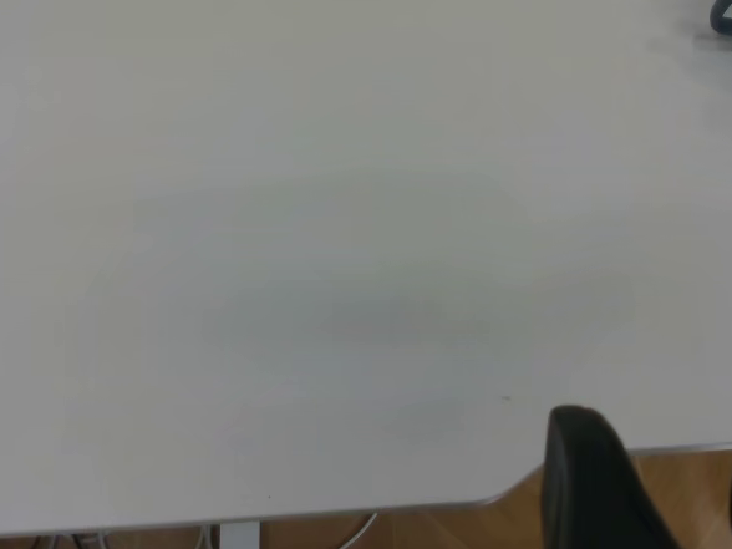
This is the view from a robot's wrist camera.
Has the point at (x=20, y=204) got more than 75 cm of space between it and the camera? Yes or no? No.
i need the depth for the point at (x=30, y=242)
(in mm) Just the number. 505
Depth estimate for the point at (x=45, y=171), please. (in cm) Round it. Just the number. 53
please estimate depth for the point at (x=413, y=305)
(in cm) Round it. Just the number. 48
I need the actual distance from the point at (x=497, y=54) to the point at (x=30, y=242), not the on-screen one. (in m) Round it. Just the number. 0.36
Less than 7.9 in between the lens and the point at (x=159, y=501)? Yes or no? No.
